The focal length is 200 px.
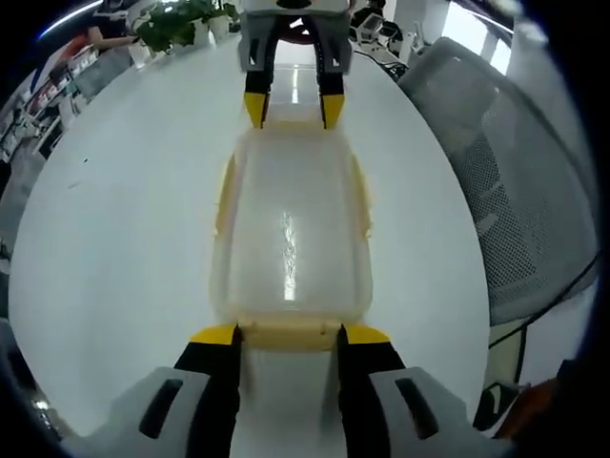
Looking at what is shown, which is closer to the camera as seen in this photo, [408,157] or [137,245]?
[137,245]

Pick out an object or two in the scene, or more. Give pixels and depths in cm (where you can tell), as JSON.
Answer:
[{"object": "white table", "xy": [114, 239]}, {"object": "yellow end latch", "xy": [287, 334], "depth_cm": 11.2}, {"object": "clear container", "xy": [289, 228]}]

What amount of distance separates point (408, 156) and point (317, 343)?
20.6cm

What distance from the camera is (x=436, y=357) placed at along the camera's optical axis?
0.369 ft

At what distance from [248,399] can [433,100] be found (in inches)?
18.31

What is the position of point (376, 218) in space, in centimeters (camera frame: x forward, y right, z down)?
(15.8, 6.3, -1.1)

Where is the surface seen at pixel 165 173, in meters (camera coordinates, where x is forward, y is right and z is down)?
(0.174, -0.144, -0.062)

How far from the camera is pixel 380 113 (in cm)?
22.7

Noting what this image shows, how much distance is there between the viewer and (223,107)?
0.22 metres

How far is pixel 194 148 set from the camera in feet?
0.62

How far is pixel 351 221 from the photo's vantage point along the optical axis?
0.15 meters

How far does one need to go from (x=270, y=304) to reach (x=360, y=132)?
20.0 cm

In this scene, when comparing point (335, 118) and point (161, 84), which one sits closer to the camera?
point (335, 118)

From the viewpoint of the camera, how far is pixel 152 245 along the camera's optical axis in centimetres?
14.2

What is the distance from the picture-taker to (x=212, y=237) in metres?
0.14

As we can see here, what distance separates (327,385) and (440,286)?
4.73 inches

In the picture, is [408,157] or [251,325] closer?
[251,325]

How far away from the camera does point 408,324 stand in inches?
4.92
